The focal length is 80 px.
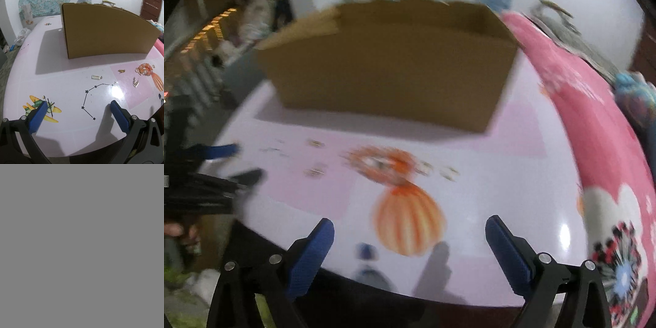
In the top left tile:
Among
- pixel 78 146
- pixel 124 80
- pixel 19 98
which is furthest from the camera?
pixel 124 80

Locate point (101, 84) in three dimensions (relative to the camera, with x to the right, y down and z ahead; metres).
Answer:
(0.035, 0.005, 0.134)

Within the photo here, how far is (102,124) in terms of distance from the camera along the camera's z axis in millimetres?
101

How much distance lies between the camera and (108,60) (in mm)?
165

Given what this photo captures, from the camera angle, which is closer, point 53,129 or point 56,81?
point 53,129

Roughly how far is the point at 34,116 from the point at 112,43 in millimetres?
185

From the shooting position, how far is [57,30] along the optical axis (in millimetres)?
239

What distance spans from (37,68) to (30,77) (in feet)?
0.082

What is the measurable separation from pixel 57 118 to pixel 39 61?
5.19 inches

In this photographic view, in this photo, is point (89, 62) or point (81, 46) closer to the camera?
point (81, 46)

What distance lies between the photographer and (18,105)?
10.3 centimetres

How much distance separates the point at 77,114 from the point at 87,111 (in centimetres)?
1.6

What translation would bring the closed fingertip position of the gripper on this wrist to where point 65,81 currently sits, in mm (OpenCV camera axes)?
(-24, -33, 3)

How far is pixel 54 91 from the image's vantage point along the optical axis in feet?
0.404

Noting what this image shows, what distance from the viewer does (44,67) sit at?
14.7 centimetres

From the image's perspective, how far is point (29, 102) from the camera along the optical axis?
0.109 meters

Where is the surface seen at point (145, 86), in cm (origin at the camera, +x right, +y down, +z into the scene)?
(14.6, 1.2, 13.4)

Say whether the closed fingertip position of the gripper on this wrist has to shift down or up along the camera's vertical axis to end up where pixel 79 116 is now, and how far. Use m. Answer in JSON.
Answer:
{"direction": "down", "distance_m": 0.019}

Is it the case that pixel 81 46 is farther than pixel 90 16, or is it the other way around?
pixel 81 46

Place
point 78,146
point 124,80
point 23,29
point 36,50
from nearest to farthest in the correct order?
1. point 78,146
2. point 124,80
3. point 36,50
4. point 23,29

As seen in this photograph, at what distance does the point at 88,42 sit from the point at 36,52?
5.47 inches

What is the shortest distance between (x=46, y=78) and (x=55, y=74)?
0.019 meters

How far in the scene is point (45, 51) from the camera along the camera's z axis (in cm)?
17.3

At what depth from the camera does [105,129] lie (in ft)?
0.318

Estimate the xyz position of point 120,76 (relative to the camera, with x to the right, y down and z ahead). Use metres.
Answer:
(0.078, -0.011, 0.144)

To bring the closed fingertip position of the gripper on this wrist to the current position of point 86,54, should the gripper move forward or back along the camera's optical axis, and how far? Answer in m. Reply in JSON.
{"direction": "forward", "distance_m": 0.029}

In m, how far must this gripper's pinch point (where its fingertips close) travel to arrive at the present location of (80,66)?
0.067
